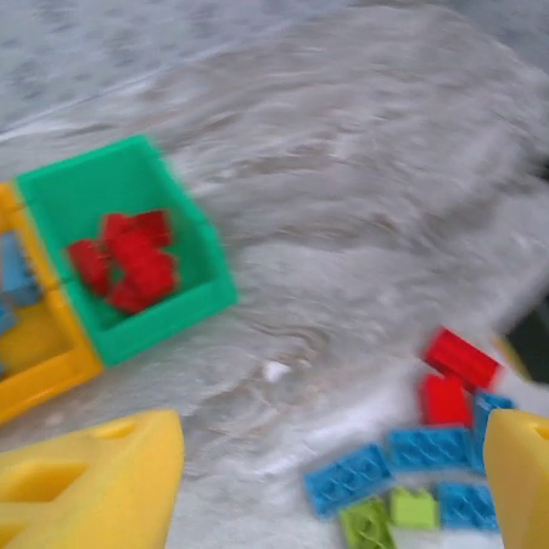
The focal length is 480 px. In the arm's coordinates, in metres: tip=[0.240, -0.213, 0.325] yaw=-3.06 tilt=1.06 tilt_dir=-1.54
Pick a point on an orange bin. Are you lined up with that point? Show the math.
Orange bin: pixel (4, 385)
Spot straight below the gripper: (296, 548)
Error right in the image ~ -0.218 m
Error up in the image ~ 0.096 m
Image right, in the arm's axes = (cos(yaw), sin(yaw)) = (cos(-3.06), sin(-3.06)) = (-0.997, -0.082)
Image up, in the arm's axes = (-sin(yaw), cos(yaw)) = (0.082, -0.997)
Move = error right * image right + error up * image up = -0.218 * (-0.997, -0.082) + 0.096 * (0.082, -0.997) = (0.225, -0.078) m
Target = tip + move = (0.240, -0.213) + (0.225, -0.078) = (0.465, -0.291) m
Length of the move = sqrt(0.225**2 + (-0.078)**2) = 0.238 m
Lined up (within 0.02 m)? 0.238 >= 0.02, so no
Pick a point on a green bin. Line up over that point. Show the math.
Green bin: pixel (169, 315)
Spot straight below the gripper: (296, 548)
Error right in the image ~ -0.112 m
Error up in the image ~ 0.162 m
Image right, in the arm's axes = (cos(yaw), sin(yaw)) = (cos(-3.06), sin(-3.06)) = (-0.997, -0.082)
Image up, in the arm's axes = (-sin(yaw), cos(yaw)) = (0.082, -0.997)
Move = error right * image right + error up * image up = -0.112 * (-0.997, -0.082) + 0.162 * (0.082, -0.997) = (0.125, -0.152) m
Target = tip + move = (0.240, -0.213) + (0.125, -0.152) = (0.365, -0.365) m
Length of the move = sqrt(0.125**2 + (-0.152)**2) = 0.197 m
Lined up before moving (within 0.02 m)? 0.197 >= 0.02, so no
